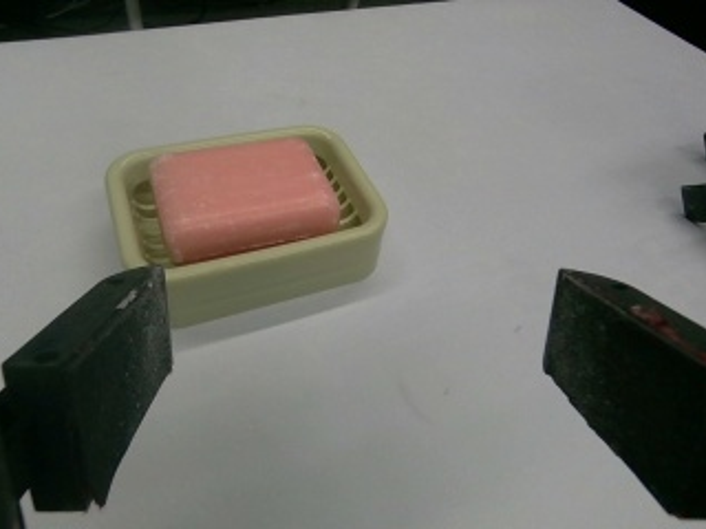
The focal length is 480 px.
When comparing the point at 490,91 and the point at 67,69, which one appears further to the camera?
the point at 490,91

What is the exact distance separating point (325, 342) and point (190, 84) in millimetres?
214

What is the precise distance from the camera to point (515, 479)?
0.20m

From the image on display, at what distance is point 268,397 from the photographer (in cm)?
19.5

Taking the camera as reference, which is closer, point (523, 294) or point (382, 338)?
point (382, 338)

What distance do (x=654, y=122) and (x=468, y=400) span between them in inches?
12.09

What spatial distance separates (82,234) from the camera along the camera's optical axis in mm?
227

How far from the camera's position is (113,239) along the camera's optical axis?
9.01 inches

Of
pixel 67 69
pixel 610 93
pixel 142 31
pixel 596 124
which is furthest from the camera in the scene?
pixel 610 93

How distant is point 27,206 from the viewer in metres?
0.23

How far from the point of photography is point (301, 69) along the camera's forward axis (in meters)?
0.35

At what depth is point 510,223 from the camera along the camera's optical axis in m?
0.29

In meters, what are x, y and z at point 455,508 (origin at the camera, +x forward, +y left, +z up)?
(0.183, -0.038, -0.092)

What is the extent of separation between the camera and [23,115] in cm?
27.2

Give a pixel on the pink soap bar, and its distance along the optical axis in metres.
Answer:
(241, 197), 0.201 metres

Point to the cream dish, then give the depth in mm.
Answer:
(285,258), 204 mm

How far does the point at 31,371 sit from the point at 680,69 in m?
0.56

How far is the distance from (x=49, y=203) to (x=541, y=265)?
0.27 metres

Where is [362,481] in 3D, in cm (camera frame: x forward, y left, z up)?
(18.2, -0.3, -8.3)
